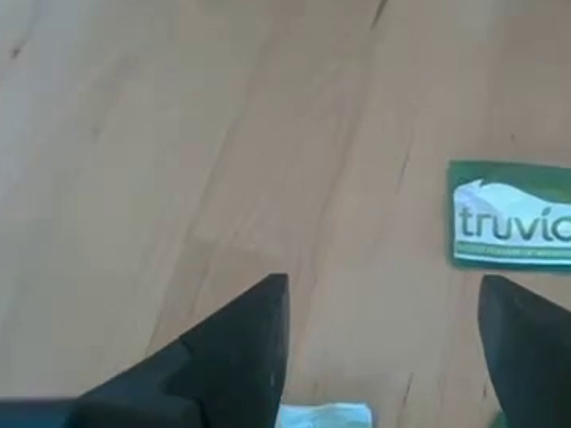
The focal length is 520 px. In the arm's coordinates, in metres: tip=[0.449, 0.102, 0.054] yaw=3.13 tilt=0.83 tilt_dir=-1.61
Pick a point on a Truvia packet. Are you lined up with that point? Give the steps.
Truvia packet: pixel (522, 217)
Going straight down, the gripper lands at: (358, 366)
Gap right in the picture ≈ 0.057 m
Gap up in the picture ≈ 0.050 m
Picture right, in the arm's axes = (cos(yaw), sin(yaw)) = (cos(3.13), sin(3.13)) = (-1.000, 0.012)
Picture up, in the arm's axes = (-sin(yaw), cos(yaw)) = (-0.012, -1.000)
Move = gap right × picture right + gap up × picture up = 0.057 × (-1.000, 0.012) + 0.050 × (-0.012, -1.000) = (-0.058, -0.049) m
Target = tip + move = (0.449, 0.102) + (-0.058, -0.049) = (0.391, 0.053) m
Length of the move = √((-0.058)² + (-0.049)²) = 0.076 m
Lined up (within 0.02 m)? 0.076 ≥ 0.02, so no
